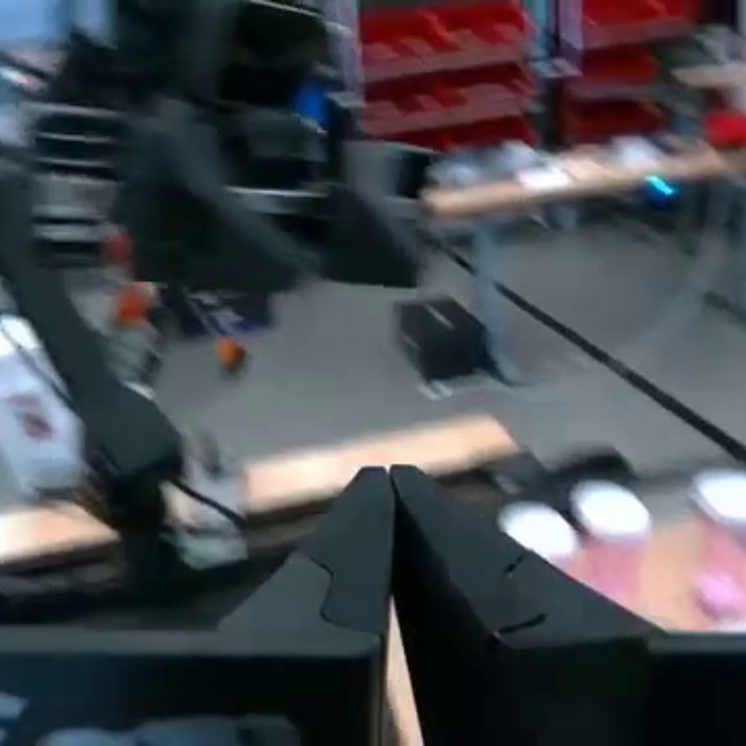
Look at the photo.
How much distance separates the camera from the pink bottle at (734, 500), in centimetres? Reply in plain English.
The pink bottle at (734, 500) lies at roughly 28.4 centimetres from the camera.
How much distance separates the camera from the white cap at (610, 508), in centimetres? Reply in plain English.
The white cap at (610, 508) lies at roughly 29.0 centimetres from the camera.
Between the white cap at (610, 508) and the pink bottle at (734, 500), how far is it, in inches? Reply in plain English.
The distance from the pink bottle at (734, 500) to the white cap at (610, 508) is 2.0 inches.
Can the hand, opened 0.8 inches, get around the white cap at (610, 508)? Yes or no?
No.
